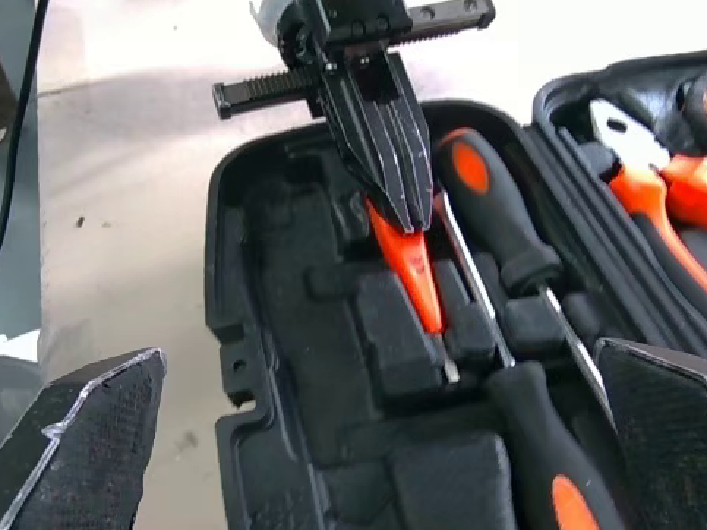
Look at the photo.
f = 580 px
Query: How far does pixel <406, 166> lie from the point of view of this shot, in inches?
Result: Depth: 8.7 in.
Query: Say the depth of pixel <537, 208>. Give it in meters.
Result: The depth is 0.229 m.
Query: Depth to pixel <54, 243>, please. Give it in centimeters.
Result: I'd estimate 27.1 cm.
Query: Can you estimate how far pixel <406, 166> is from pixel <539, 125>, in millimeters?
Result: It's about 69 mm.
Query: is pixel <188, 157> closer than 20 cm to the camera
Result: No.
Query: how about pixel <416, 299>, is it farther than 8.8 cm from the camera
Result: Yes.
